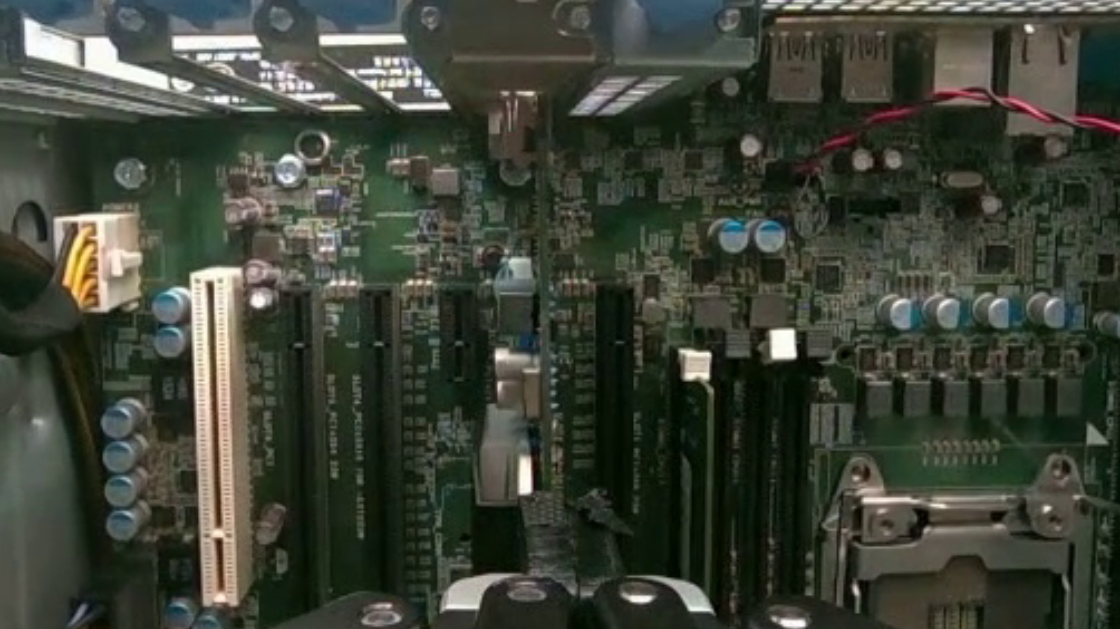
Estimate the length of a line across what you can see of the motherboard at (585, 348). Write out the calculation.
Actual span ≈ 27.4 cm
Opposite edges: (102, 329), (1119, 371)
Span in the image = sqrt((1119 - 102)^2 + (371 - 329)^2) = 1018 px
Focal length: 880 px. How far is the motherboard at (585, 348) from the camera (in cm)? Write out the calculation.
Depth = focal length * actual span / span in the image = 880 * 27.4 / 1018 = 23.7 cm
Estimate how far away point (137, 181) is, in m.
0.228
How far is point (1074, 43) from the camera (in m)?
0.201
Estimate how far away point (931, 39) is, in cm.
20.5
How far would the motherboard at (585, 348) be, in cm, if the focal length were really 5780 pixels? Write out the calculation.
Depth = focal length * actual span / span in the image = 5780 * 27.4 / 1018 = 155.6 cm
